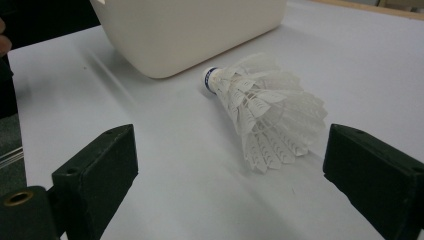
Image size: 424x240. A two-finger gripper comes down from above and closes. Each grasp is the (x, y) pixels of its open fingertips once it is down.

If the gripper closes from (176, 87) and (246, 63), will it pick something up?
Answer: No

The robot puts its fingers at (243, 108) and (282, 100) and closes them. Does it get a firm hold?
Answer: No

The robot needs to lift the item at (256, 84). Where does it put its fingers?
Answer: [[209, 116], [313, 93]]

